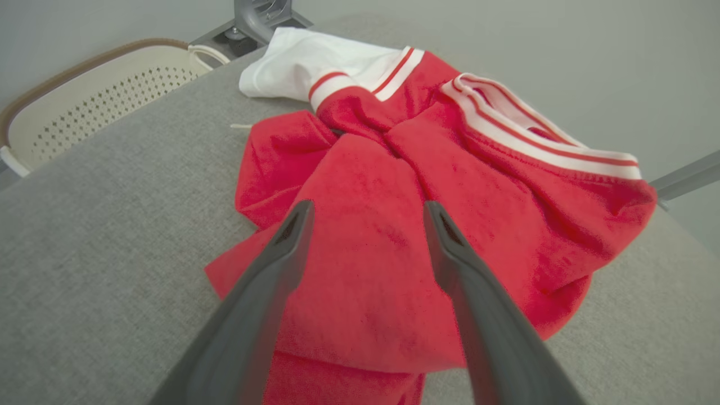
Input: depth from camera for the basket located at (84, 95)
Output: 37.5 cm
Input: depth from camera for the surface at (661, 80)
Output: 42.6 cm
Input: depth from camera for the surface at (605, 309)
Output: 18.9 cm
